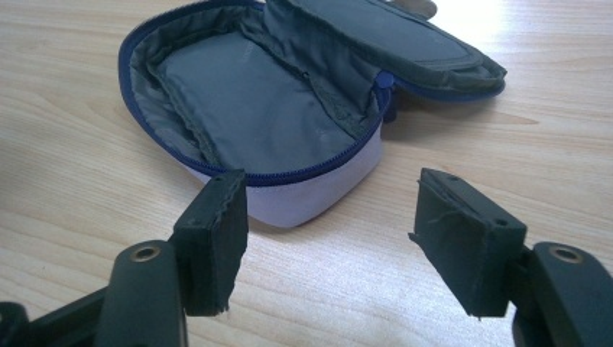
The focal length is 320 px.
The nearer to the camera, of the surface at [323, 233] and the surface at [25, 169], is the surface at [323, 233].
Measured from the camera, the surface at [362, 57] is 20.5 cm away.
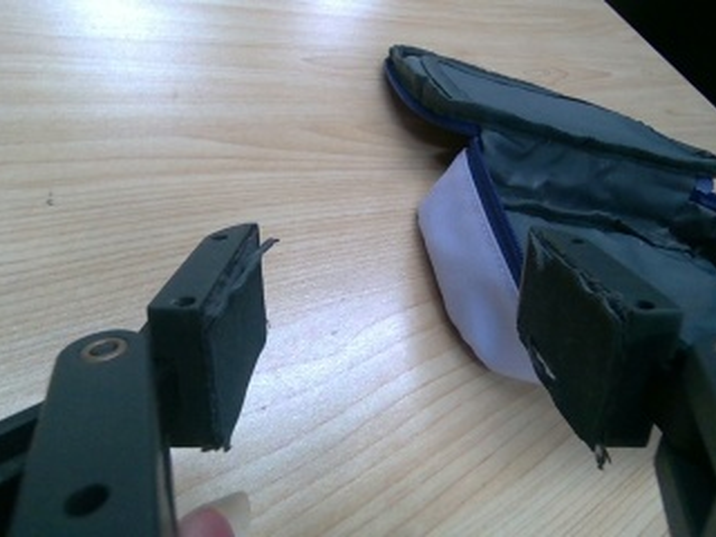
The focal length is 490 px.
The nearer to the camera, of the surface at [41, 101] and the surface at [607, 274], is the surface at [607, 274].
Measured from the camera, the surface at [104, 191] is 18.0 cm away.
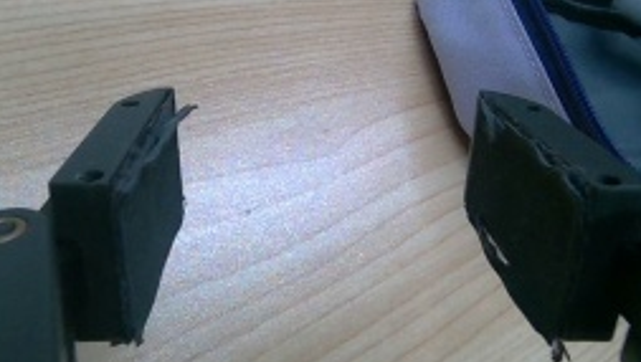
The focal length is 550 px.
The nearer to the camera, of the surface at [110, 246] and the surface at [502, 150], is the surface at [110, 246].
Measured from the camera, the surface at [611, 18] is 26.2 cm away.
